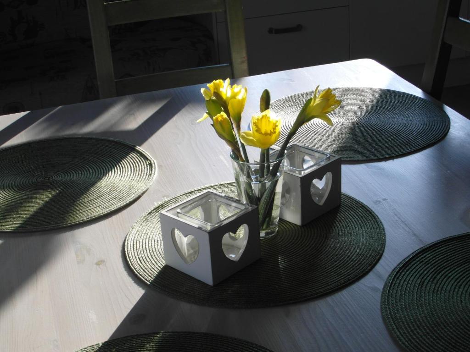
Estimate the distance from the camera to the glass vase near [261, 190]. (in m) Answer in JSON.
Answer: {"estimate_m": 1.29}
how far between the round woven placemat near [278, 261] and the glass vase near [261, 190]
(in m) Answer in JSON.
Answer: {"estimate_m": 0.10}
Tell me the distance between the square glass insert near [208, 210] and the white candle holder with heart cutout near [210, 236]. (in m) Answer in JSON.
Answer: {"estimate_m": 0.11}
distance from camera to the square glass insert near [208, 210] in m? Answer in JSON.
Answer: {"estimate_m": 1.30}
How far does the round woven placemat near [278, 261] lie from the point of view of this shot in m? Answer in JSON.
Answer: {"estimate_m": 1.28}
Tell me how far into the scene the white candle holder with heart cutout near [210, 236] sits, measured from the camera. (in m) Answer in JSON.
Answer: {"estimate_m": 1.20}
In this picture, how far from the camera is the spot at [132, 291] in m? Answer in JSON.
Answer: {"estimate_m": 1.24}
